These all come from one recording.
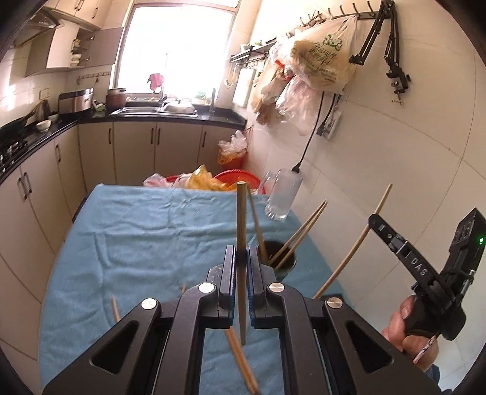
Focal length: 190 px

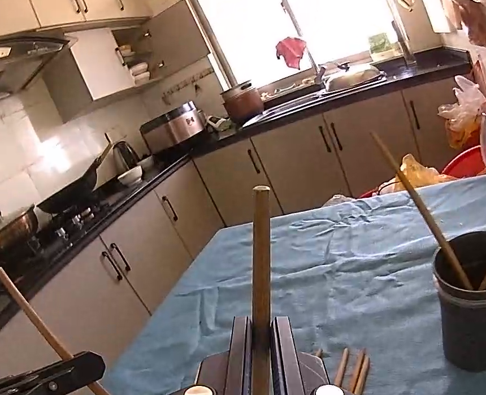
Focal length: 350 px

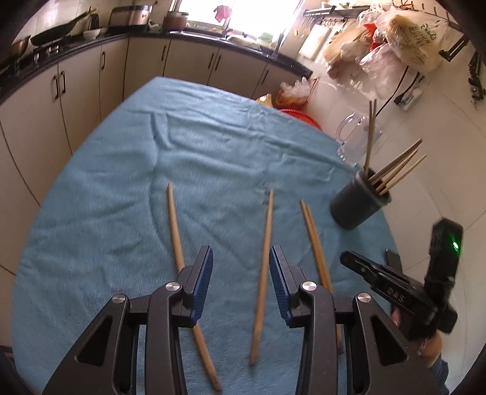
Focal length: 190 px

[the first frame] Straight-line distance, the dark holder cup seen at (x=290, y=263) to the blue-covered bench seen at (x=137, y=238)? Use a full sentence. As the crow flies, the dark holder cup seen at (x=290, y=263) to the blue-covered bench seen at (x=137, y=238) is 35.4 centimeters.
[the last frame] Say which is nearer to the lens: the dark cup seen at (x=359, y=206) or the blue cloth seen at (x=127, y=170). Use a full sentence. Looking at the dark cup seen at (x=359, y=206) and the blue cloth seen at (x=127, y=170), the camera sits closer to the blue cloth.
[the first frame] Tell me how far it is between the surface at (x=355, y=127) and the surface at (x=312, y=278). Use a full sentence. Taking depth into account, the surface at (x=355, y=127) and the surface at (x=312, y=278) are 49.8 centimeters apart.
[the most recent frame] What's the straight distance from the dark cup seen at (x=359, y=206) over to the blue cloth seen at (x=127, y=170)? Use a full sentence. The Euclidean distance from the dark cup seen at (x=359, y=206) to the blue cloth seen at (x=127, y=170) measures 36.0 centimeters.
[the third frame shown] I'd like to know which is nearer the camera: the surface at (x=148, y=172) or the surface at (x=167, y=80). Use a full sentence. Comparing how far the surface at (x=148, y=172) and the surface at (x=167, y=80) are from the camera, the nearer is the surface at (x=148, y=172).
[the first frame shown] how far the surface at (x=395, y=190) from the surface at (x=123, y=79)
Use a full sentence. The vector from the surface at (x=395, y=190) to the surface at (x=123, y=79) has a length of 229.8 centimeters.
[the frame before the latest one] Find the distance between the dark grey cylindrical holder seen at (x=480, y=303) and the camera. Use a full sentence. The dark grey cylindrical holder seen at (x=480, y=303) lies at roughly 19.9 centimeters from the camera.
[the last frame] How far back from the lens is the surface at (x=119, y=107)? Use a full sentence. The estimated depth of the surface at (x=119, y=107) from the camera is 28.0 centimeters.
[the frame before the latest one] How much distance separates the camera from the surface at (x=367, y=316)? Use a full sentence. Relative to the camera, the surface at (x=367, y=316) sits at a depth of 35.7 centimeters.
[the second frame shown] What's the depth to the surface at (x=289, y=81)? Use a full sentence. The depth of the surface at (x=289, y=81) is 208.6 centimeters.
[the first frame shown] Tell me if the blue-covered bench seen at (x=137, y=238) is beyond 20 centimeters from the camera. yes
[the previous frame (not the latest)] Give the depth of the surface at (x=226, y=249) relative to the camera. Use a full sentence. The surface at (x=226, y=249) sits 67.4 centimeters from the camera.
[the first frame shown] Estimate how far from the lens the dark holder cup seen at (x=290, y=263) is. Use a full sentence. The range from the camera to the dark holder cup seen at (x=290, y=263) is 34.2 centimeters.
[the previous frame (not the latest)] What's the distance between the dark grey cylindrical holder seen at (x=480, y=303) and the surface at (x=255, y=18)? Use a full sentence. The distance of the dark grey cylindrical holder seen at (x=480, y=303) from the surface at (x=255, y=18) is about 216.5 centimeters.
